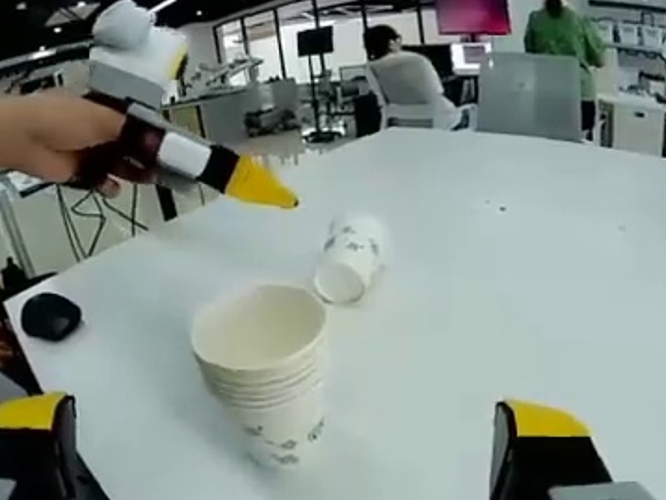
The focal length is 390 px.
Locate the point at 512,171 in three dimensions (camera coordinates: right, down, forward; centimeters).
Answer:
(37.5, -15.2, 73.9)

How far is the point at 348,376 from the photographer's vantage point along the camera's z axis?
30.7 cm

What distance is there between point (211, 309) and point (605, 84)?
3.17 meters

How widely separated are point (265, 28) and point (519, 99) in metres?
4.63

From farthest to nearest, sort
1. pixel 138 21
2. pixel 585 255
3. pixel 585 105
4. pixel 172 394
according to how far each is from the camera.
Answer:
pixel 585 105, pixel 585 255, pixel 172 394, pixel 138 21

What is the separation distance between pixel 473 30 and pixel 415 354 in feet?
9.57

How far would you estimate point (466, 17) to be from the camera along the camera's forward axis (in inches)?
95.87

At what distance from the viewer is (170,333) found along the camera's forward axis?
0.37m

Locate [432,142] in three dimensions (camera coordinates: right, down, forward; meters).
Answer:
(0.281, -0.291, 1.032)

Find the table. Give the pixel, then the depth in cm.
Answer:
(577, 277), 38.5 cm

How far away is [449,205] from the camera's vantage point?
0.61 meters

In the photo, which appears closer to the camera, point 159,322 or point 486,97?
point 159,322

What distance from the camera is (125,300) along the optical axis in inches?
16.99

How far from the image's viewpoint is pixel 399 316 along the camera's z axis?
0.37m

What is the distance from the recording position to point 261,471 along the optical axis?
228 mm

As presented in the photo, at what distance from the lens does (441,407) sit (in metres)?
0.27

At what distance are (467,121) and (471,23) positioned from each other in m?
0.98

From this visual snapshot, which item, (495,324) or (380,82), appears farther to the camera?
(380,82)
